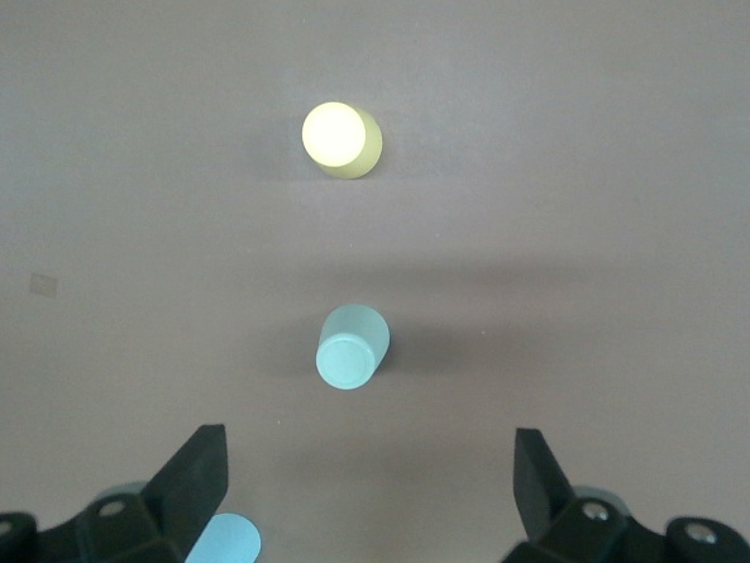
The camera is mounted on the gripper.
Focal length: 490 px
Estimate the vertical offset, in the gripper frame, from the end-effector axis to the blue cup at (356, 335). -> 46 mm down
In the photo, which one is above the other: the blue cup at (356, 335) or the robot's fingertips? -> the blue cup at (356, 335)
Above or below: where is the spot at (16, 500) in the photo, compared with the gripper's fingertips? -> below
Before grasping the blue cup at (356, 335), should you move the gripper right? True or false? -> false
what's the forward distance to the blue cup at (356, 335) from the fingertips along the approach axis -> approximately 298 mm
